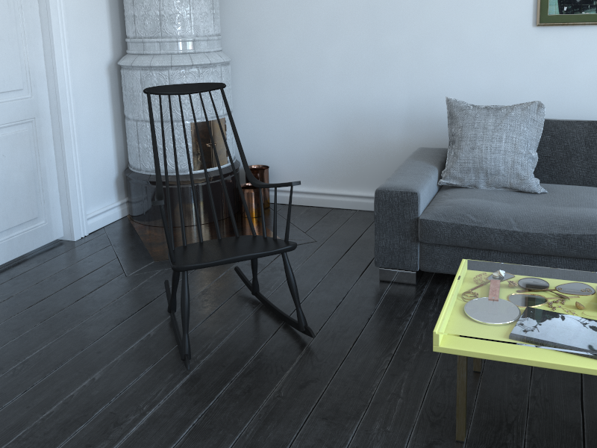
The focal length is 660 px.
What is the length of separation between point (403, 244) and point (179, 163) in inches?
65.2

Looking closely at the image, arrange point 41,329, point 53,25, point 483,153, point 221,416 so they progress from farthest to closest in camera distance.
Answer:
1. point 53,25
2. point 483,153
3. point 41,329
4. point 221,416

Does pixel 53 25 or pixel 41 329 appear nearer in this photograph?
pixel 41 329

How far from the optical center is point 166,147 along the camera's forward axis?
413 cm

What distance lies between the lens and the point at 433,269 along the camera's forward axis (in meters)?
3.18

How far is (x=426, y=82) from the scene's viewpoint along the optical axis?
159 inches

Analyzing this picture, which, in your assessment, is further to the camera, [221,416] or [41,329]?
[41,329]

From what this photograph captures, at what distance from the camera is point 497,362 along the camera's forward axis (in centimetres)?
255

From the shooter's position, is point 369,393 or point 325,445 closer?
point 325,445

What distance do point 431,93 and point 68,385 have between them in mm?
2667

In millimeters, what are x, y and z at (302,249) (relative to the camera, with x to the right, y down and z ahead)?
(25, 140, 3808)

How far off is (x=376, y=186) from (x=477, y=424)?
7.79 ft

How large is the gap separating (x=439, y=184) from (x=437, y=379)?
1332 mm

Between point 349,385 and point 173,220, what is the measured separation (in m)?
2.13

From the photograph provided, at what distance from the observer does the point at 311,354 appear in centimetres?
268

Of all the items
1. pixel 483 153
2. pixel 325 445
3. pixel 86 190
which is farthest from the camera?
pixel 86 190

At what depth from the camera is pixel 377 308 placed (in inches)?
119

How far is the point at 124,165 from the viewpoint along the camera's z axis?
4.48 meters

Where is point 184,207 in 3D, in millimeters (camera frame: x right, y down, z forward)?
(-720, -106, 4227)

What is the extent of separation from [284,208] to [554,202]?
1.94 metres

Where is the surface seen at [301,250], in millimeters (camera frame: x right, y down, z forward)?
(16, 147, 3786)

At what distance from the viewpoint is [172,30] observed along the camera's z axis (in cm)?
395

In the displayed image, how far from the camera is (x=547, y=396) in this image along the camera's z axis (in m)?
2.33
